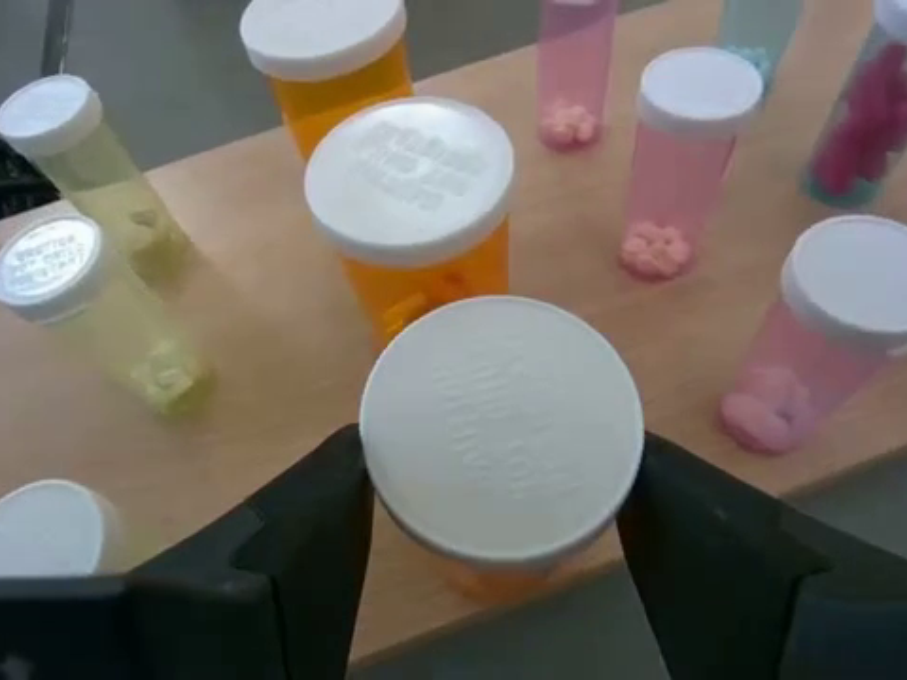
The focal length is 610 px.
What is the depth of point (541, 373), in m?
0.10
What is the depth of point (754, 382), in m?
0.14
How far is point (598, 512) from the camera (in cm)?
9.1
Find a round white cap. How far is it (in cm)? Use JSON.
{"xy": [312, 38], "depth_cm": 15.7}
